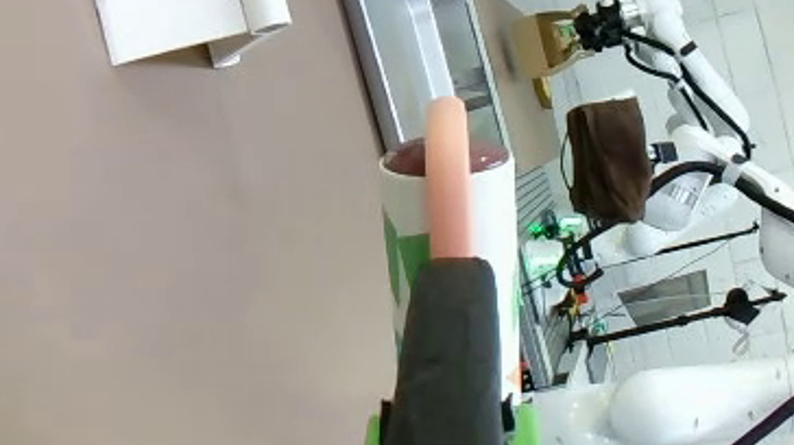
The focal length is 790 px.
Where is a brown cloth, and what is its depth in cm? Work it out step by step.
Position in the image: (609, 186)
Edges: (608, 101), (612, 223)
Span in the image = √((612 − 608)² + (223 − 101)²) = 122 px
Actual span ≈ 16.0 cm
Depth = focal length × actual span / span in the image = 790 × 16.0 / 122 = 103.6 cm
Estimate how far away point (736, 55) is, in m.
3.92
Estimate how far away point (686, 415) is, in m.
1.00
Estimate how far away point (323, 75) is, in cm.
74.5
